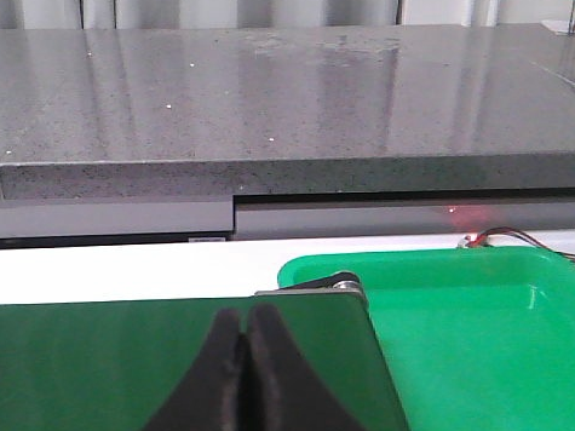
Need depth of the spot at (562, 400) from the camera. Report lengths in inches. 17.3 in
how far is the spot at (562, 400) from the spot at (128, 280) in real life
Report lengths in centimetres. 35.9 cm
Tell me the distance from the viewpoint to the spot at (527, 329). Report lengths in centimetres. 50.8 cm
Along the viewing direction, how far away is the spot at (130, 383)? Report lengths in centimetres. 34.5 cm
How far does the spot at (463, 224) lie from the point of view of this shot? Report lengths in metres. 0.640 m
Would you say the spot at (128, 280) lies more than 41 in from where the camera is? No
